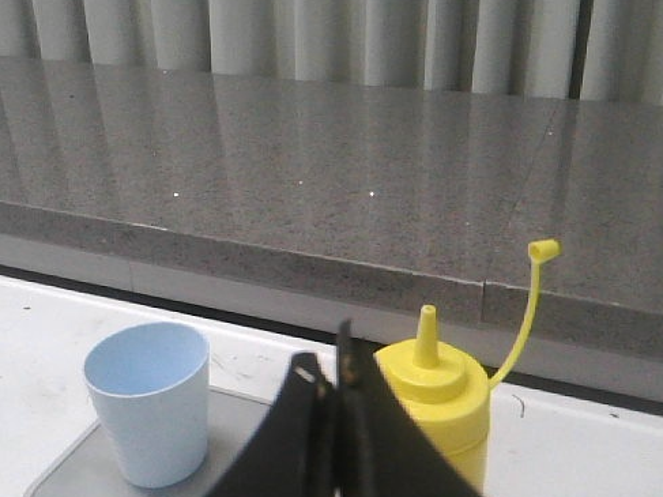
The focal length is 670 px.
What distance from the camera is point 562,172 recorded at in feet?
2.52

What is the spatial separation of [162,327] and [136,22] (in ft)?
3.52

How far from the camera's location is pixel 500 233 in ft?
2.06

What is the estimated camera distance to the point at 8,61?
1396mm

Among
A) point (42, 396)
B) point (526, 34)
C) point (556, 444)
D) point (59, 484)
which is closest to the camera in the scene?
point (59, 484)

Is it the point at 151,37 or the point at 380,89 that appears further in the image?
the point at 151,37

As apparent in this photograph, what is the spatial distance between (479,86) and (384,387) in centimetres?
109.5

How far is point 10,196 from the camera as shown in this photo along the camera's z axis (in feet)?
2.39

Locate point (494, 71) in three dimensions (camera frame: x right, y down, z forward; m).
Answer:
(0.270, -0.293, 1.106)

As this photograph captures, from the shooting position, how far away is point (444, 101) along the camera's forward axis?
106.7cm

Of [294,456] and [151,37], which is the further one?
[151,37]

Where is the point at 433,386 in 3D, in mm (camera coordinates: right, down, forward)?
(46, 62, 307)

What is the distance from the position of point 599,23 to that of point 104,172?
29.67 inches

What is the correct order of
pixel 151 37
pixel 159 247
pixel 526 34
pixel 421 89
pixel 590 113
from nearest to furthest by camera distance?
pixel 159 247
pixel 590 113
pixel 526 34
pixel 421 89
pixel 151 37

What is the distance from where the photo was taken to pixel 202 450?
1.444 feet

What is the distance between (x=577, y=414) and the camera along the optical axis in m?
0.55

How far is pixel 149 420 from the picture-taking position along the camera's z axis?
39.3 cm

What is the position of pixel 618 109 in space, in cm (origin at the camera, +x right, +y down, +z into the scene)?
(42.7, -20.7, 100.2)

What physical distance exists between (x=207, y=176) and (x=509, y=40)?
23.22 inches

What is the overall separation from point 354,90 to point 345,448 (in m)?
1.09

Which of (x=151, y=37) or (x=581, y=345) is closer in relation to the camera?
(x=581, y=345)

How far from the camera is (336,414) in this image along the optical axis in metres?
0.09

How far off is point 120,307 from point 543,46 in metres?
0.76
